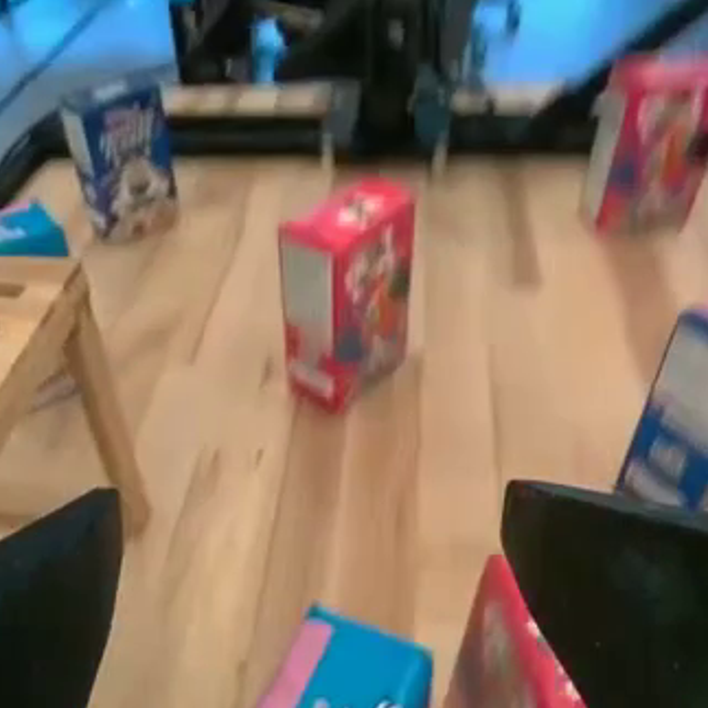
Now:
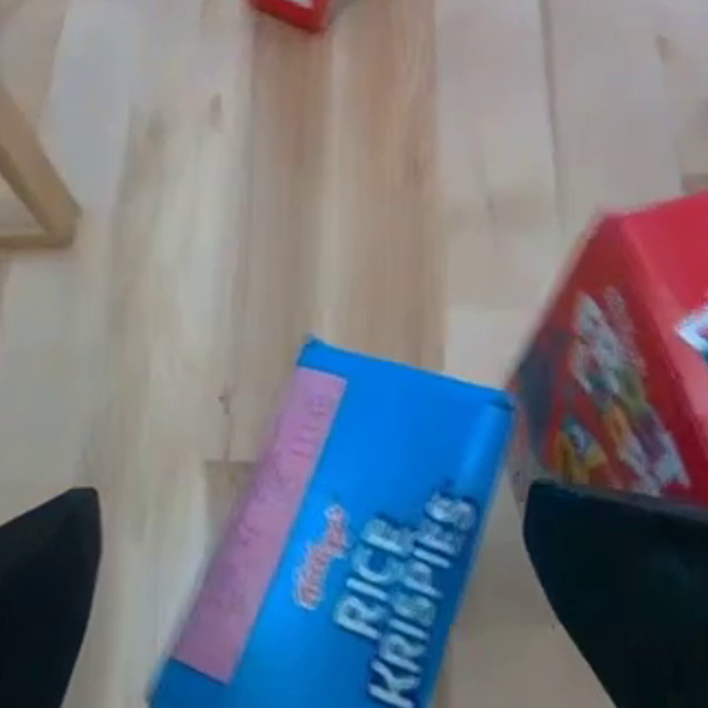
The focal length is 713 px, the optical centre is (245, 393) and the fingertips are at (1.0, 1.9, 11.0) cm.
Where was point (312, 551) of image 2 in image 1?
out of view
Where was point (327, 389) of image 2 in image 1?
[322, 632]
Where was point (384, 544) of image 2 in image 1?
out of view
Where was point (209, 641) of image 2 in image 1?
out of view
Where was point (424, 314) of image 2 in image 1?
[400, 617]
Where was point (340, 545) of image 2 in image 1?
out of view
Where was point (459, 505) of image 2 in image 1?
out of view
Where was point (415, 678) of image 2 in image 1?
out of view
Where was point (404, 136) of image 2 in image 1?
[394, 493]
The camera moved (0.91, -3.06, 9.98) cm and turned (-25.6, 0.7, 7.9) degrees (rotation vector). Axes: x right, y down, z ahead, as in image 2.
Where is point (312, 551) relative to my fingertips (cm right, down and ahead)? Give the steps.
Same point in image 1: out of view, so can't triangulate
Depth ~ 12.0 cm
Right of the camera = (x - centre x) * depth / focal length = (312 - 245) * 12.0 / 713 = 1.1 cm
Down from the camera = (y - centre y) * depth / focal length = (551 - 393) * 12.0 / 713 = 2.7 cm
Offset = (right, down, depth) - fingertips = (1.1, 2.7, 12.0) - (1.0, 1.9, 11.0) = (0.1, 0.8, 1.0) cm
Between the fingers? maybe
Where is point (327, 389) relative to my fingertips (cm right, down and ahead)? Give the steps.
Same point in image 1: (322, 632)
Lens distortion: small
With the camera's turn undone = (322, 632) rotated by (25.6, -0.7, -7.9) degrees = (319, 294)
Shift in y = 294 - 389 = -95 px
Pixels from centre = 294 - 393 = -99 px
Depth = (focal length * move down - pixels from centre * move ahead) / shift = (713 * (-3.06) - (-99) * 9.98) / (-95) = (-2181.78 - (-988.02)) / (-95) = -1193.76 / (-95) = 12.6 cm
Right of the camera = (x - centre x) * depth / focal length = (327 - 245) * 12.6 / 713 = 1.4 cm
Down from the camera = (y - centre y) * depth / focal length = (389 - 393) * 12.6 / 713 = -0.1 cm
Offset = (right, down, depth) - fingertips = (1.4, -0.1, 12.6) - (1.0, 1.9, 11.0) = (0.4, -2.0, 1.6) cm
Between the fingers? no
